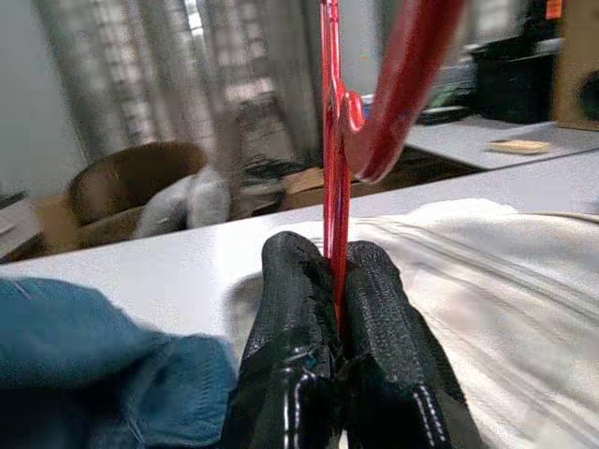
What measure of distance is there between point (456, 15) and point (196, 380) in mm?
288

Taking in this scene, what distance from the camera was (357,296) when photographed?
73 mm

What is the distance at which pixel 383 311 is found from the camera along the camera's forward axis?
6.7 centimetres

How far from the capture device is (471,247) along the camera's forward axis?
201mm

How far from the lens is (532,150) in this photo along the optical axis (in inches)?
32.18

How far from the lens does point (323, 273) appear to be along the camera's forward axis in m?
0.078

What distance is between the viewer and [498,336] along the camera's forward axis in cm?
18.2

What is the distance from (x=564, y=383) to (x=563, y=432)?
20mm

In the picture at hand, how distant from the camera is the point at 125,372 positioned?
0.278 m

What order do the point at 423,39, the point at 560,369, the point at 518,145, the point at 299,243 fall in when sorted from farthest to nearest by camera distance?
the point at 518,145, the point at 560,369, the point at 299,243, the point at 423,39

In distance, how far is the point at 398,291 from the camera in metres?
0.074

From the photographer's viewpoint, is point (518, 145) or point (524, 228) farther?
point (518, 145)

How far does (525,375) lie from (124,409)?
0.262 m

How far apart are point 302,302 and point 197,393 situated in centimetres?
25.0

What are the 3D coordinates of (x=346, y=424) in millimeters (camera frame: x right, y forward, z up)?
(7, 62, -34)

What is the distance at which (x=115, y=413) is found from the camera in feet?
0.908

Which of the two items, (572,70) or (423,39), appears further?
(572,70)

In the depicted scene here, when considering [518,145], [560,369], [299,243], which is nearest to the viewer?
[299,243]

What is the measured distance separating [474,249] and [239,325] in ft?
0.455

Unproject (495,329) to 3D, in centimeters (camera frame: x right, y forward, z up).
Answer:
(9.4, 18.4, -5.3)

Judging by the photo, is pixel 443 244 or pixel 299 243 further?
pixel 443 244

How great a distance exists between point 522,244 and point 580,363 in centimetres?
5.8

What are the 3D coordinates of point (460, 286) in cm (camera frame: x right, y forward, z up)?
(8.2, 19.5, -3.4)
